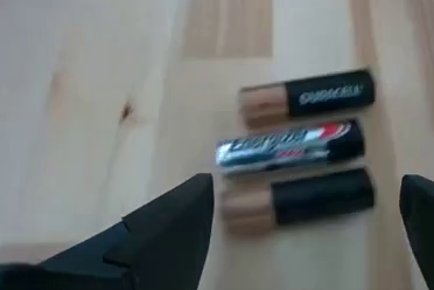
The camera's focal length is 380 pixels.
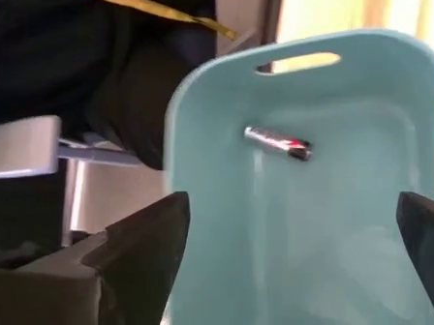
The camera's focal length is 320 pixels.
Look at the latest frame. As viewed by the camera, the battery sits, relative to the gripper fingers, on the right.
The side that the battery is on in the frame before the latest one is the right.
